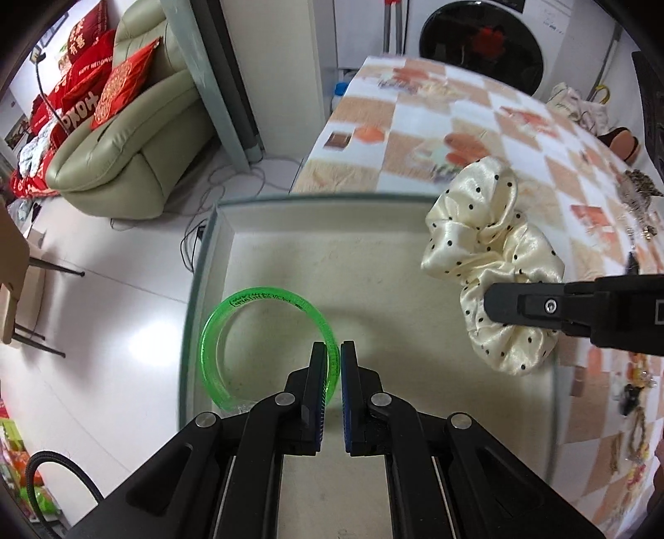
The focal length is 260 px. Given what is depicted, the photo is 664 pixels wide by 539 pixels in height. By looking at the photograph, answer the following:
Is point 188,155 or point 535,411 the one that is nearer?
point 535,411

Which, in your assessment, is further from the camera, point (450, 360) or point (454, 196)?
point (450, 360)

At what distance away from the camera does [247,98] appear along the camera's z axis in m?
0.699

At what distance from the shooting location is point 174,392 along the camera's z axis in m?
0.666

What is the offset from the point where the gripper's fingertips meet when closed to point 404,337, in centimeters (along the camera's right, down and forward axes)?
(4.1, -0.3, 1.2)

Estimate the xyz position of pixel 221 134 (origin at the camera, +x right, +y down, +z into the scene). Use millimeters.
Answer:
(-412, -542, 751)

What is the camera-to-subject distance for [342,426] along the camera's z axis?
127mm

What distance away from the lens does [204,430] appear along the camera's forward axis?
59 mm

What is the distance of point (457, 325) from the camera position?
144mm

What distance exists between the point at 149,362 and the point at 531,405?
998mm

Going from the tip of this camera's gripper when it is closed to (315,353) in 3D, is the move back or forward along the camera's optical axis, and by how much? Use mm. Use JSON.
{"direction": "back", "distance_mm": 23}

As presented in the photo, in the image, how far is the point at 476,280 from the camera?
0.377ft

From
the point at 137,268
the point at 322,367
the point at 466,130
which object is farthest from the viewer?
the point at 137,268

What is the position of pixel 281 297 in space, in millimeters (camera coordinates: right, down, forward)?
(-29, 8, 137)

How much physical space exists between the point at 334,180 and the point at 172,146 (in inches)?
30.48

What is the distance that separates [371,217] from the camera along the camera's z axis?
0.166 m

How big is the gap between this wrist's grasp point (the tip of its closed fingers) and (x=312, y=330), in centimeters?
2.4

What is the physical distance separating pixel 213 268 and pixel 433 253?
0.126 meters

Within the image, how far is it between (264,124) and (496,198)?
970 mm

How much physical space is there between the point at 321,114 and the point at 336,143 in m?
0.700

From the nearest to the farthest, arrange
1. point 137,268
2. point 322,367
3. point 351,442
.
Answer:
point 351,442 → point 322,367 → point 137,268

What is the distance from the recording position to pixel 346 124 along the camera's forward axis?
0.223 metres

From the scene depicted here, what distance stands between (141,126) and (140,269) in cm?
60.5

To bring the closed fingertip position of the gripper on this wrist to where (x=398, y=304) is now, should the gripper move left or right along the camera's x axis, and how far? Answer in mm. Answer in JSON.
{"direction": "right", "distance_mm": 38}

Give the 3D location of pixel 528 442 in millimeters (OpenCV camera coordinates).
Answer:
(137, 113, 115)

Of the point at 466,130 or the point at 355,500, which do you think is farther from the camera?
the point at 466,130

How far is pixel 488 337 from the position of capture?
104mm
